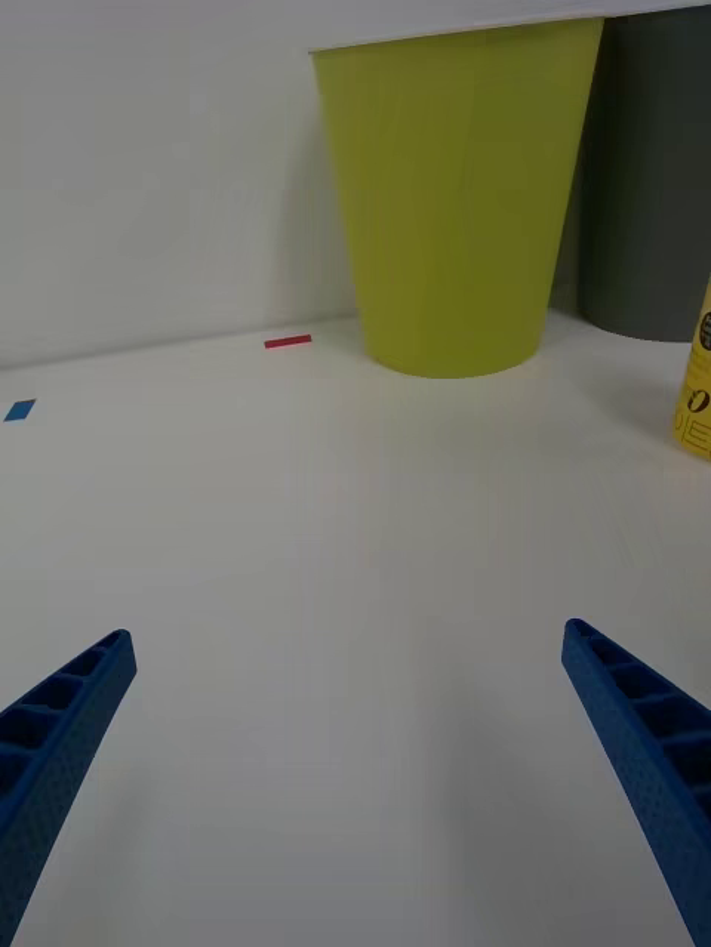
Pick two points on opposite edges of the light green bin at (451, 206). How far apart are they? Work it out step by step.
Physical span ≈ 23.1 cm
Edge pixels: (456, 32), (503, 368)
Span in pixels = √((503 − 456)² + (368 − 32)²) = 339 px
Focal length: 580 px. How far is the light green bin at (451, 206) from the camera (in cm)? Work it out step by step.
Depth = focal length × physical span ÷ span in pixels = 580 × 23.1 ÷ 339 = 39.5 cm
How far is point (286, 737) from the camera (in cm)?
22.6
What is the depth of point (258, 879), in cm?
18.4
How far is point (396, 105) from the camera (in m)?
0.356
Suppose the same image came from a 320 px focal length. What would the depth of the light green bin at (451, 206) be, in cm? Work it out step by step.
Depth = focal length × physical span ÷ span in pixels = 320 × 23.1 ÷ 339 = 21.8 cm
